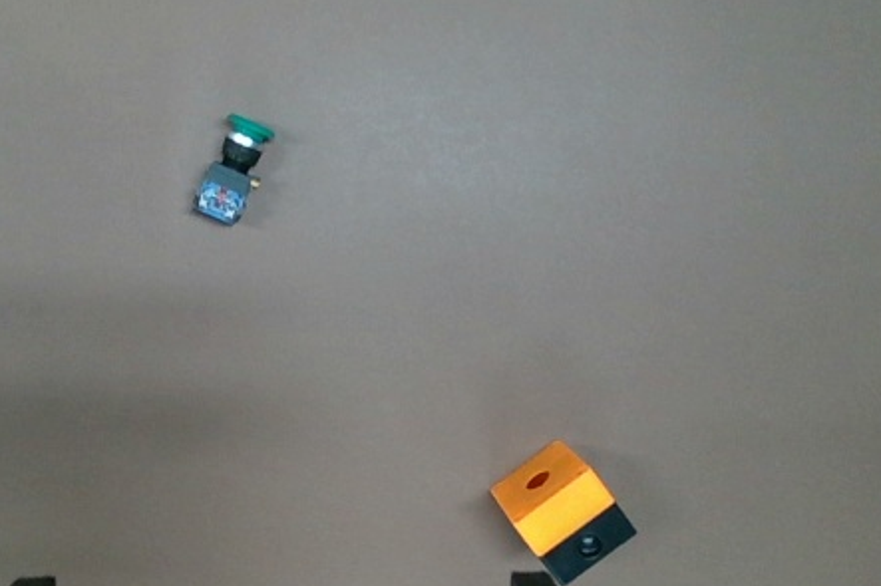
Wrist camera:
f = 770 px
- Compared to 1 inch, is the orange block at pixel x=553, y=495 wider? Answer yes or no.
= yes
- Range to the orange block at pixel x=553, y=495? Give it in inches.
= 22.5
